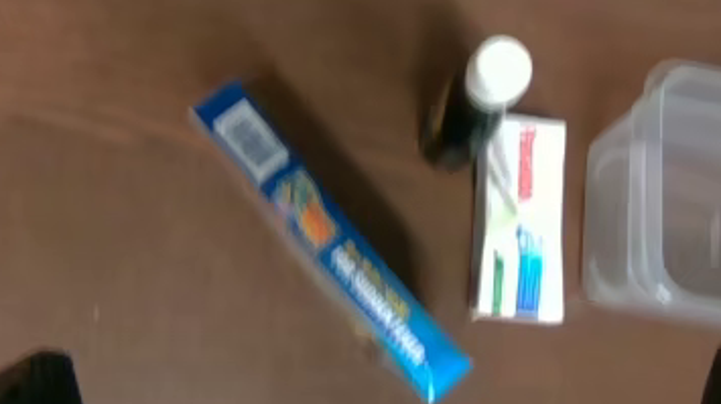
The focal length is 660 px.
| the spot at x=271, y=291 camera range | 38.9 centimetres |
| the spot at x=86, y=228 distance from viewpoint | 38.2 centimetres |
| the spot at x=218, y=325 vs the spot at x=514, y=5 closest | the spot at x=218, y=325 |
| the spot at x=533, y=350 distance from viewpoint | 40.2 centimetres |
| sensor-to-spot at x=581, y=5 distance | 46.2 centimetres |
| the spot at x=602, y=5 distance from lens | 46.4 centimetres |
